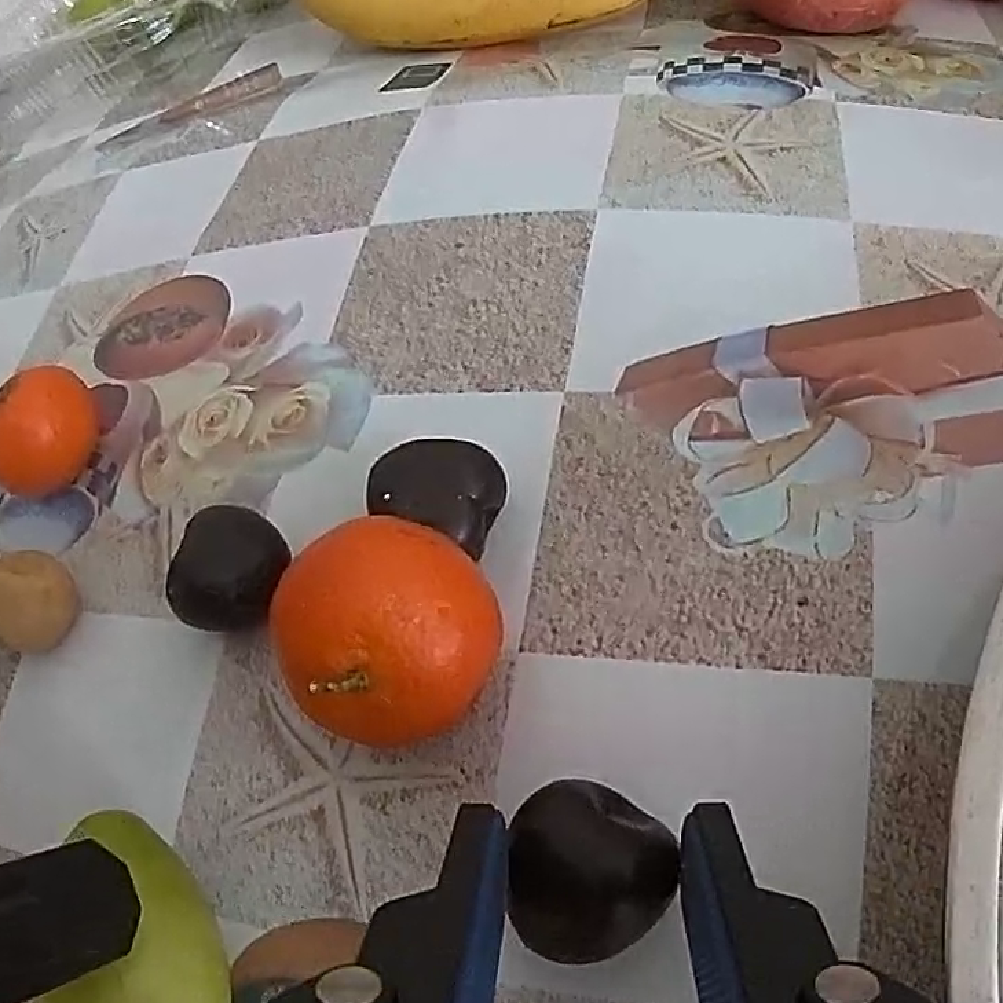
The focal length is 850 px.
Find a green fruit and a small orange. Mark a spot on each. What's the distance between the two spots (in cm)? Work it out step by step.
Green fruit: pixel (163, 992), depth ≈ 11.5 cm
Small orange: pixel (384, 626), depth ≈ 12.9 cm
Gap in the image plane ≈ 7.0 cm
Depth gap = 12.9 - 11.5 = 1.4 cm
Total distance = √(gap in the image plane² + depth gap²) = √(7.0² + 1.4²) = 7.1 cm
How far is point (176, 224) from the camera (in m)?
0.243
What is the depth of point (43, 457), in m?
0.184
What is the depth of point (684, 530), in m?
0.165
